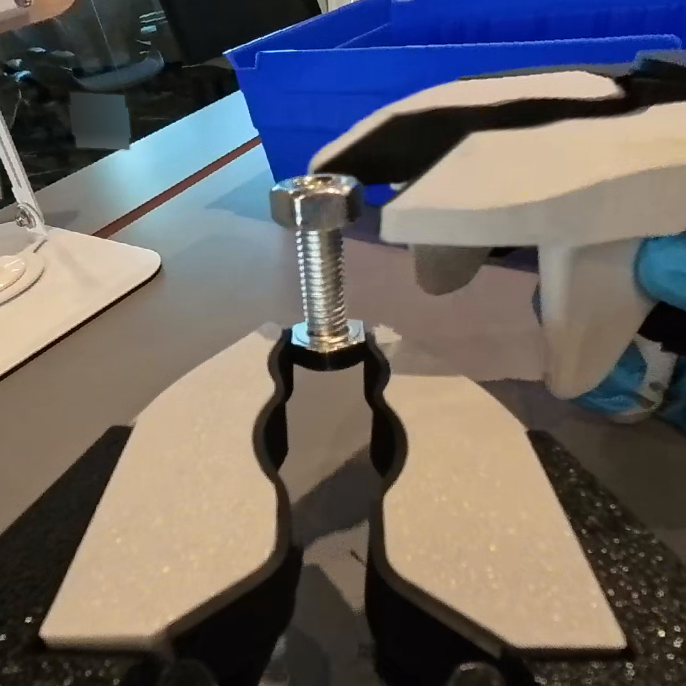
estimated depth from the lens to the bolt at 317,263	116 millimetres
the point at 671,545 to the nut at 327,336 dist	133 millimetres
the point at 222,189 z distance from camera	486 millimetres
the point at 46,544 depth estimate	71 millimetres
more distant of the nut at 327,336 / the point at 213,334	the point at 213,334
